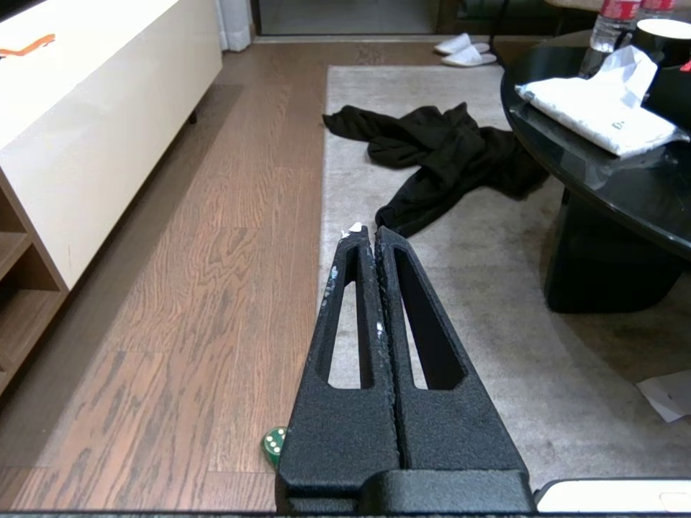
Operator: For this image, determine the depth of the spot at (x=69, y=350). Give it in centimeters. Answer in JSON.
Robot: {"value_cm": 90.6}
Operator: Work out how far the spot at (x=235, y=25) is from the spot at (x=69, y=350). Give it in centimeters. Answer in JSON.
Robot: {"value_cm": 173.2}
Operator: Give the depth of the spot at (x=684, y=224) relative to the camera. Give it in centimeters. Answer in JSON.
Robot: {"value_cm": 52.6}
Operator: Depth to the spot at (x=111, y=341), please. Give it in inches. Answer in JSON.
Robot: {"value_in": 36.4}
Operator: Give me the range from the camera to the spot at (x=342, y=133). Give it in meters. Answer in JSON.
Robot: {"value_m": 1.567}
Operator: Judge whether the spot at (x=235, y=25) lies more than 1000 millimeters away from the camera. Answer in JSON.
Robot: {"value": true}
